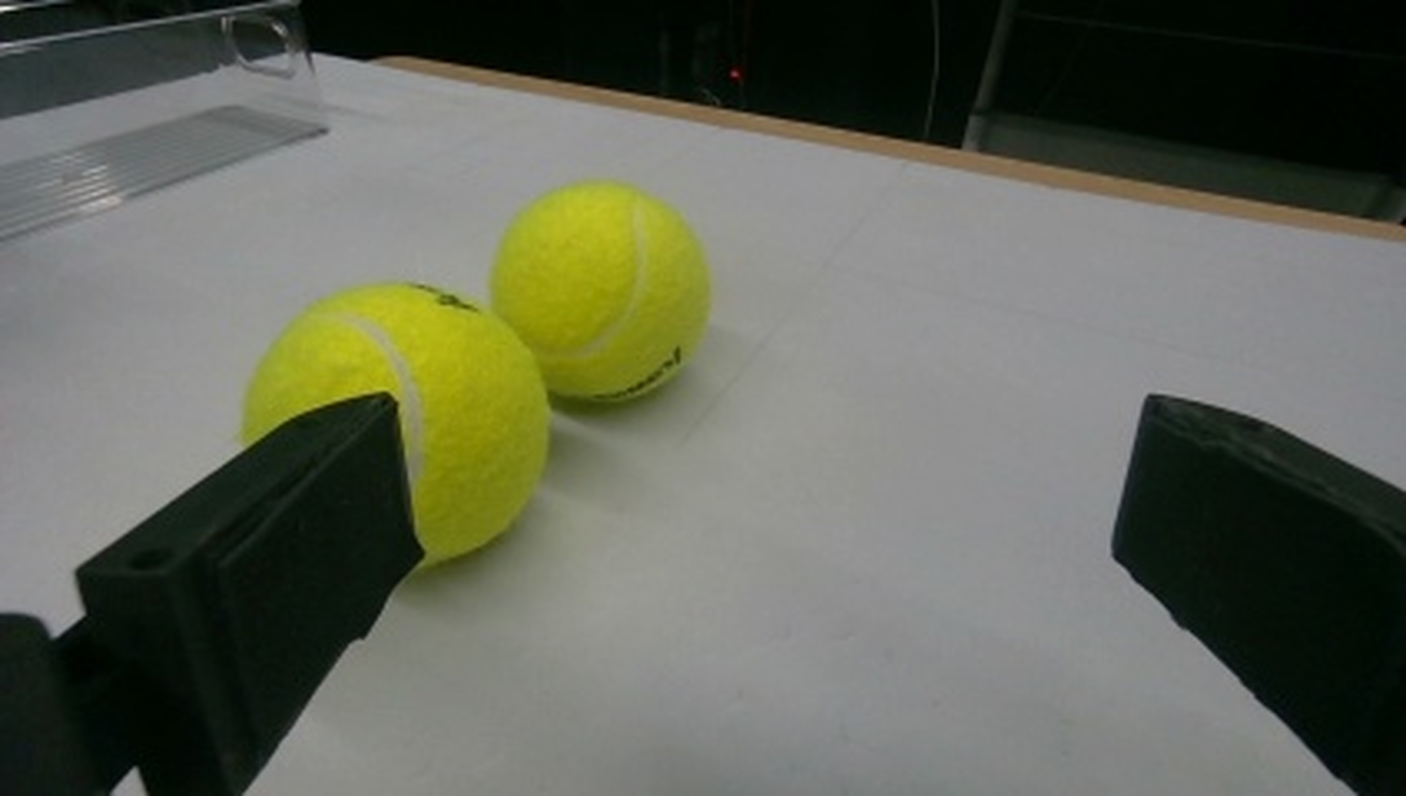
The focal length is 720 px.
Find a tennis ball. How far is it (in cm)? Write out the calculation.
Position in the image: (402, 339)
Edges: (293, 325), (529, 490)
Span in pixels = sqrt((529 - 293)^2 + (490 - 325)^2) = 288 px
True span ≈ 6.1 cm
Distance = focal length * true span / span in pixels = 720 * 6.1 / 288 = 15.2 cm
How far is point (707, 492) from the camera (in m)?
0.201
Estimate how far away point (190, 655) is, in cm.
5.7
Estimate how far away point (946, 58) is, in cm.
141.1
